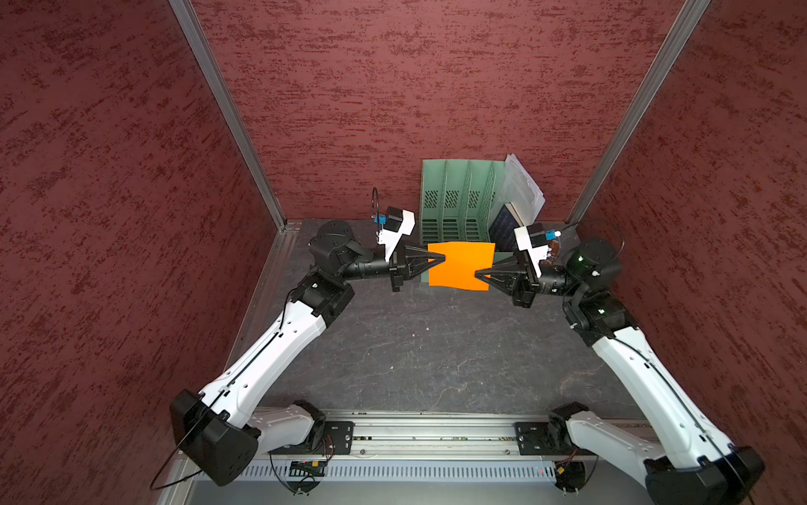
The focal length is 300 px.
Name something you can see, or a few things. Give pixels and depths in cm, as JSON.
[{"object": "front aluminium rail", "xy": [400, 439], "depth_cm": 76.7}, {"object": "white paper sheets", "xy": [515, 187], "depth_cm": 100.8}]
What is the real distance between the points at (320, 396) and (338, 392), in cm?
4.9
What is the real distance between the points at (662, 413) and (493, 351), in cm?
50.2
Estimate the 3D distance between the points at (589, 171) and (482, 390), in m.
0.84
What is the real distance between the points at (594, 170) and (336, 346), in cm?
105.5
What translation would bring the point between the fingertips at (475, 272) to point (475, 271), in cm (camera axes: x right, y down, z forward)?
0.0, -0.3, -0.1
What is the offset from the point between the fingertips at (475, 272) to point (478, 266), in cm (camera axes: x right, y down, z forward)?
0.5, -1.2, -0.8
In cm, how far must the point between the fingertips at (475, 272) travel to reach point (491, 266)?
3.2
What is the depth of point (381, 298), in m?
1.01
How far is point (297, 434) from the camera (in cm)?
60.6
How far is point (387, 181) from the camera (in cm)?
112.4
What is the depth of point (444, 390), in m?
0.83
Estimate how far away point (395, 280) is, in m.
0.53
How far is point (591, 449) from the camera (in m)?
0.59
